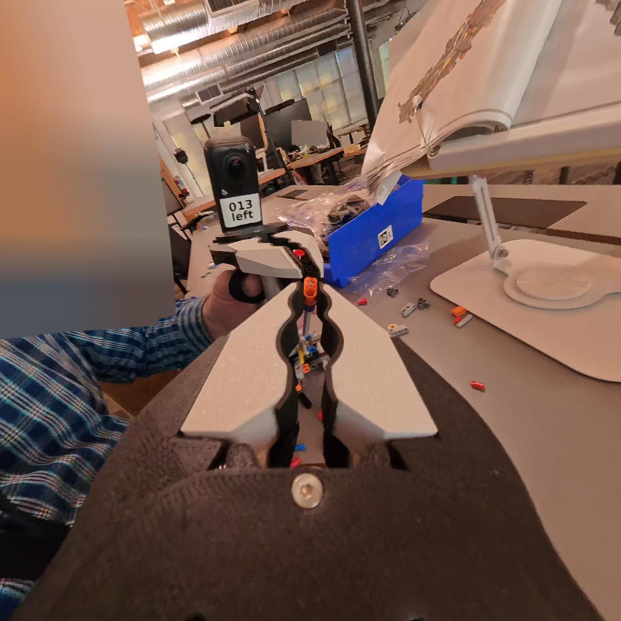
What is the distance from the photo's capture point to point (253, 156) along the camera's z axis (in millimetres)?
242

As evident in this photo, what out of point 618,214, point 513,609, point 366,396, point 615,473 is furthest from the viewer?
point 618,214

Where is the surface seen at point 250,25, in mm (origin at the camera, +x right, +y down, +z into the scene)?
(-1017, -4811, 4392)

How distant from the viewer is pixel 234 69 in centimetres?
485.9

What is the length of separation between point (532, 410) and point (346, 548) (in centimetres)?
24.5

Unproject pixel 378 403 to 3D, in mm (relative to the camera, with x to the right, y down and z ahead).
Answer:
(19, 25, 71)

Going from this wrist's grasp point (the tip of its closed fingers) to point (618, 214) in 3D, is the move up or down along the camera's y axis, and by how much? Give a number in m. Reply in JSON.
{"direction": "up", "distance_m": 0.119}

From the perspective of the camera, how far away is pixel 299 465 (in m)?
0.240

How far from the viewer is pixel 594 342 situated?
23.1 cm

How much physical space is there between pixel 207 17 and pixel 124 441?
5.158 meters

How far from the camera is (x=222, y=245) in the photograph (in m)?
0.226

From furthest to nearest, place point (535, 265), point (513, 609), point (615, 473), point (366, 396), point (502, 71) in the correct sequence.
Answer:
point (535, 265)
point (502, 71)
point (615, 473)
point (366, 396)
point (513, 609)

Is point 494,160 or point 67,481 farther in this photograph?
point 494,160

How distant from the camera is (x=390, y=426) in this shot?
0.213 ft

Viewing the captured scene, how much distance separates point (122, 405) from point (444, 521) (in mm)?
878

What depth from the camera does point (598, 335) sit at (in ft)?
0.774

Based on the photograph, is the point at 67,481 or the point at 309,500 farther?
the point at 67,481

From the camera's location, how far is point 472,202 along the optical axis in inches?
21.73

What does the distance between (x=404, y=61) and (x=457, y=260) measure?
0.283 metres

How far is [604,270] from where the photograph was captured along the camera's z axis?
29.0cm

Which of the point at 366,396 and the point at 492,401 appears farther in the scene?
the point at 492,401

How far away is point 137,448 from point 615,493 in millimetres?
260

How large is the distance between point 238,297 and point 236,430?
0.170m

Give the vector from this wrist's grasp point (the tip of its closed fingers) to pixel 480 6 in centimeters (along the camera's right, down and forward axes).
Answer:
(15.3, -26.0, 8.4)

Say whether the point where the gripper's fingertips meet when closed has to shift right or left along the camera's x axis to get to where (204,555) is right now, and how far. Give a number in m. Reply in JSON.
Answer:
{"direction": "left", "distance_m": 0.017}

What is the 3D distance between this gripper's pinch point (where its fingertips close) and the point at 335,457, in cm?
16.8

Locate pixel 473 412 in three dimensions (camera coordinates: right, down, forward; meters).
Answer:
(0.043, 0.027, 0.068)
